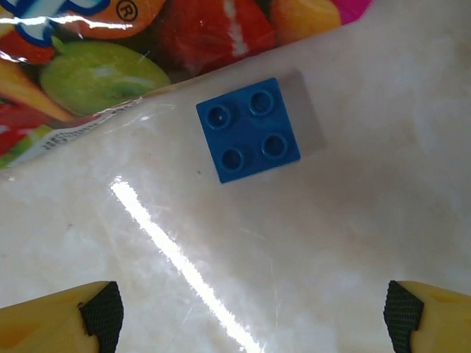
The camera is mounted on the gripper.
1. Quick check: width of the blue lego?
About 1.2 in.
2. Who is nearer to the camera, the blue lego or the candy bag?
The candy bag.
